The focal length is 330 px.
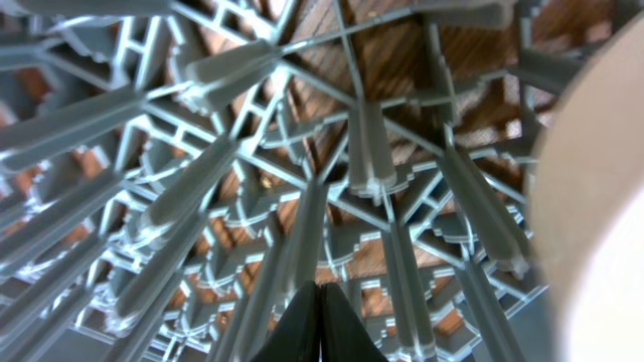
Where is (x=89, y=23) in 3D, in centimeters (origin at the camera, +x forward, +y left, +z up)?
(14.2, 10.1, 6.8)

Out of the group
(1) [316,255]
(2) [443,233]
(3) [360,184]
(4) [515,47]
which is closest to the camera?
(3) [360,184]

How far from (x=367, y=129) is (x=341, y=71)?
0.050m

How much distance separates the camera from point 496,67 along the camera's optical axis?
15.6 centimetres

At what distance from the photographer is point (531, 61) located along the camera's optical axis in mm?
134

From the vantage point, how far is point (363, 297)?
0.220 metres

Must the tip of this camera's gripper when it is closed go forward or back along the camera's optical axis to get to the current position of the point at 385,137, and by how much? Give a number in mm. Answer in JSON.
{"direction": "forward", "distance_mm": 23}

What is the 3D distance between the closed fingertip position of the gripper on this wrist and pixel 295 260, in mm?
30

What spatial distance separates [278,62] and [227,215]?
0.280 ft

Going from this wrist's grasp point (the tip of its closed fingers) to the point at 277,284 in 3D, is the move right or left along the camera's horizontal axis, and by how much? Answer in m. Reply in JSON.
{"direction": "left", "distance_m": 0.023}

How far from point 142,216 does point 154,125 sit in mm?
82

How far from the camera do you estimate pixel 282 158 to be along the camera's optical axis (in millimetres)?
179

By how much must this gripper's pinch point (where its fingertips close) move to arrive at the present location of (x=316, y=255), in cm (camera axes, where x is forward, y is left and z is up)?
(3.6, 0.1, 0.4)

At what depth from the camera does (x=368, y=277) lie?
21.5 centimetres

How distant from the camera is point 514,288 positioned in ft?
0.658

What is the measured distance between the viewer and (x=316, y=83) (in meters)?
0.154

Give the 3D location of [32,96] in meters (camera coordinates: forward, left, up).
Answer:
(0.180, 0.159, 0.046)

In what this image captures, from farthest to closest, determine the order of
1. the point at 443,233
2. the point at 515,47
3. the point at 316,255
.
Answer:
the point at 443,233
the point at 515,47
the point at 316,255

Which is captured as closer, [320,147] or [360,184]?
[360,184]

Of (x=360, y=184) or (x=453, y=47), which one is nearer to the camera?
(x=360, y=184)

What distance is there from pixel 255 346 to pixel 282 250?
60mm

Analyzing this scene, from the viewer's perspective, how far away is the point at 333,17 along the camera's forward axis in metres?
0.148

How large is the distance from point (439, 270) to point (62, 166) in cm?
23.4

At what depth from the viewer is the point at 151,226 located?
4.04 inches

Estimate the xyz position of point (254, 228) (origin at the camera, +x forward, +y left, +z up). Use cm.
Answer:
(17.6, 3.5, -2.7)

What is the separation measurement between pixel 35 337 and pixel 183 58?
0.623 ft
